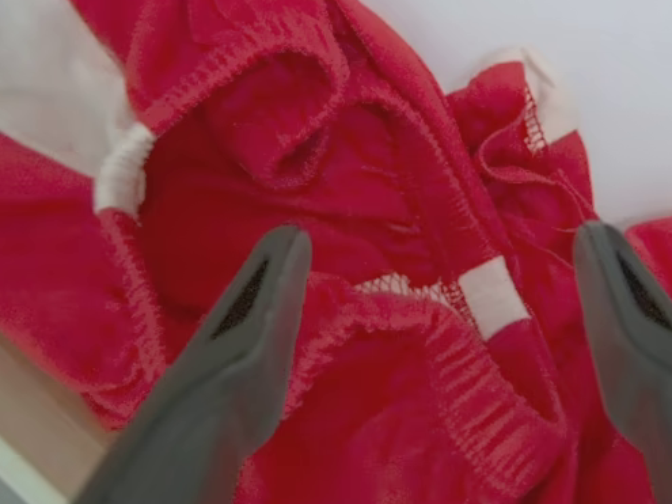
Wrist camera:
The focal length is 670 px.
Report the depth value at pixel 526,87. Its depth is about 16.9 cm.
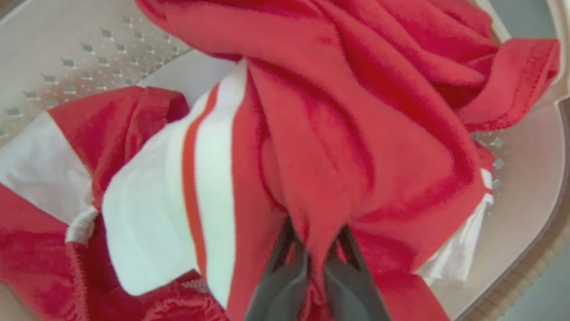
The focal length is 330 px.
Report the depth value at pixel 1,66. Its depth is about 16.6 cm.
